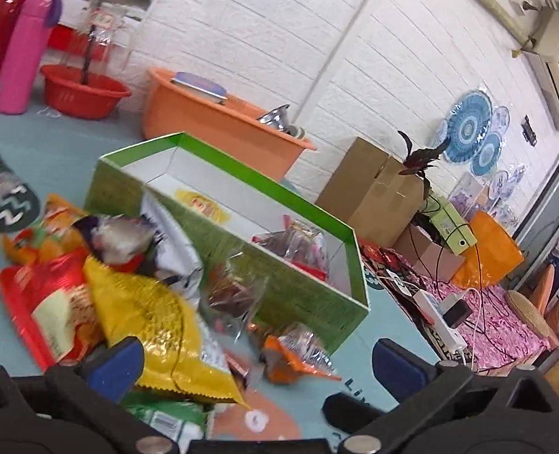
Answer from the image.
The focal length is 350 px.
is the camera less than 30 centimetres away from the yellow bag at column 155, row 323
[A] No
[B] Yes
B
Say which is more distant from the camera: the orange packet at column 293, row 356 or the red packet at column 46, row 309.
[A] the orange packet
[B] the red packet
A
What is the depth value of the green box at column 297, row 285?
[A] 51 centimetres
[B] 17 centimetres
[C] 9 centimetres
[D] 29 centimetres
D
How much distance lies between the orange packet at column 293, row 356 and the green box at column 297, row 285, point to point?
[A] 7 centimetres
[B] 15 centimetres
[C] 10 centimetres
[D] 5 centimetres
A
Which of the point at column 449, row 208 and the point at column 169, row 282 is at the front, depth-wise?
[A] the point at column 449, row 208
[B] the point at column 169, row 282
B
At what distance from the camera does the point at column 429, row 322 appear?
[A] 74 centimetres
[B] 52 centimetres
A
If I'm looking through this camera, how far away is the point at column 492, row 277?
[A] 79 centimetres
[B] 50 centimetres
[C] 124 centimetres
C
Find the distance between the point at column 413, row 245 and the camera.
[A] 105 centimetres
[B] 66 centimetres
A
